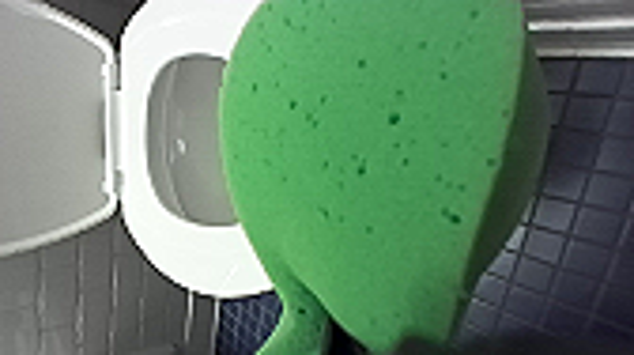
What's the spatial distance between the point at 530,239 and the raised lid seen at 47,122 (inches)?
30.1
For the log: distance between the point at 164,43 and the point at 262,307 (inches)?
32.8
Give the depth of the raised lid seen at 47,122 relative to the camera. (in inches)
18.9
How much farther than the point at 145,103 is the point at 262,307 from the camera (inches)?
21.8
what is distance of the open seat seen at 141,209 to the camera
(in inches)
19.6
